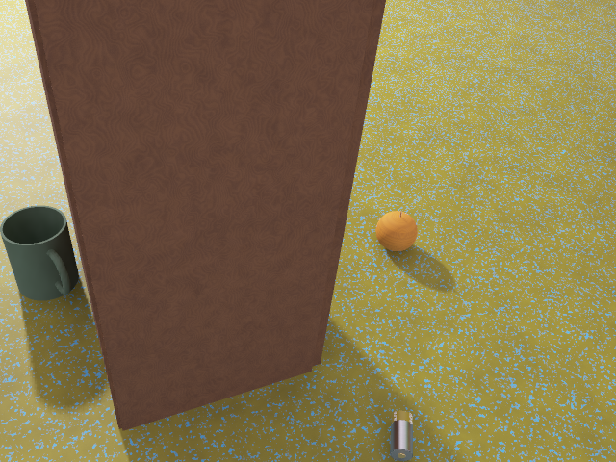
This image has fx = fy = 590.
**Say the depth of the mug at (40, 256). Give it in mm.**
754 mm

**Depth comparison between the spot at (136, 39) and the battery at (401, 436): which is farther?**
the battery at (401, 436)

**Estimate, in the real 3D scene, the distance from the spot at (97, 372) to the battery at (401, 436). Give it in mm.**
375 mm

**Who is nearer to the camera, the spot at (97, 372) or the spot at (311, 145)?**
the spot at (311, 145)

**How far back is the spot at (5, 127) relative to the spot at (346, 271), as seen by the camera, in mm?**
205 mm

**how far away is the spot at (127, 359) from the camera in this shot
Give it in mm.**
597 mm

**From the viewpoint of this shot, is the spot at (139, 419) under 500 mm away?**
no

**If you stretched a string from the spot at (346, 271) straight to the mug at (40, 256), how long would it be, in mm?**
428 mm

